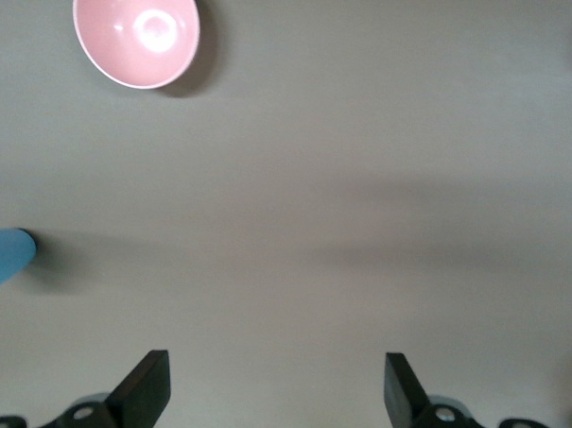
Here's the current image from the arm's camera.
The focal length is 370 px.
Looking down the gripper's axis, how far ahead of the tips is the pink bowl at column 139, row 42 in millimetres? Just the number.
306

Which way is the pink bowl, left or right of the gripper jaws?
left

Give the vertical distance between the gripper's pointing direction and the pink bowl in the hand-mounted camera view. Report lengths in millimetres.
251 up

